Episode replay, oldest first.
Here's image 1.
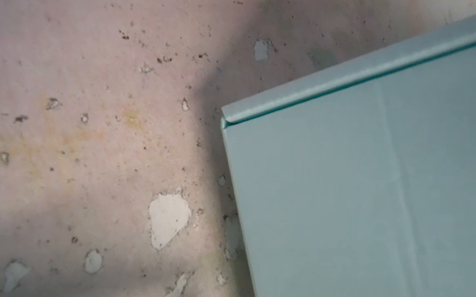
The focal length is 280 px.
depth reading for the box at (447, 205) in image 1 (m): 0.094
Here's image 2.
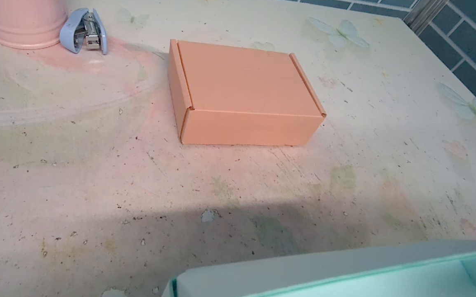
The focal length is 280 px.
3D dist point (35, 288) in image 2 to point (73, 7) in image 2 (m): 0.334
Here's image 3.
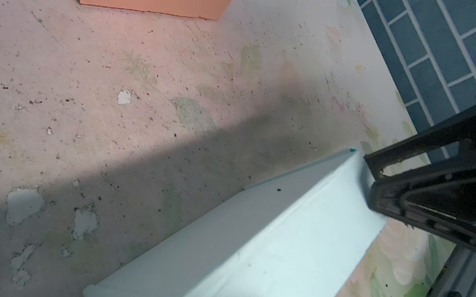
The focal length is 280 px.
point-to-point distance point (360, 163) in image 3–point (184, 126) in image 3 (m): 0.134
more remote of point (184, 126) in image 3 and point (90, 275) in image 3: point (184, 126) in image 3
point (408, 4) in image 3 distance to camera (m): 0.635
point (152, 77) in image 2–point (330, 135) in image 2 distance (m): 0.230
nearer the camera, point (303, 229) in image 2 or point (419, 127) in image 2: point (303, 229) in image 2
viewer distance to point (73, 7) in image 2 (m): 0.352
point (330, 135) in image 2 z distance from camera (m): 0.375
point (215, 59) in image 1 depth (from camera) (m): 0.140
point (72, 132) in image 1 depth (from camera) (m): 0.091
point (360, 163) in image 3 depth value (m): 0.179
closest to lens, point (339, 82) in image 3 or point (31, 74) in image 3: point (31, 74) in image 3
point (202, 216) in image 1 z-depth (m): 0.118
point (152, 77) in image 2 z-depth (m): 0.325
